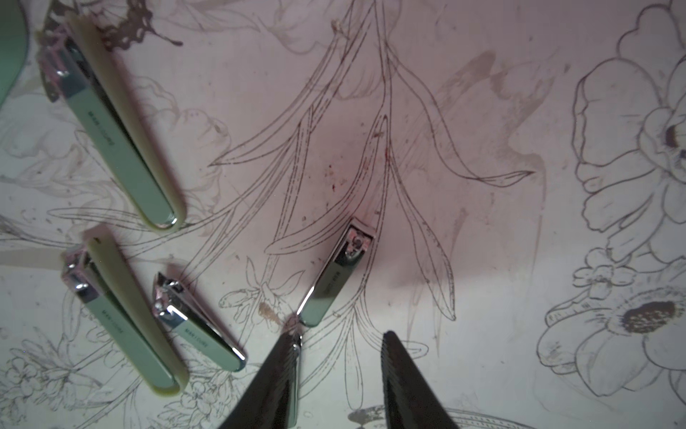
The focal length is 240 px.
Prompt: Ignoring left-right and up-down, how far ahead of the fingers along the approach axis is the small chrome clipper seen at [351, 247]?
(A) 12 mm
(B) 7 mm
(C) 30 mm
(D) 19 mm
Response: (C) 30 mm

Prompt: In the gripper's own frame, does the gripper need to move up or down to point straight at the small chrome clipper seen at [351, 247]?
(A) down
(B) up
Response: (B) up

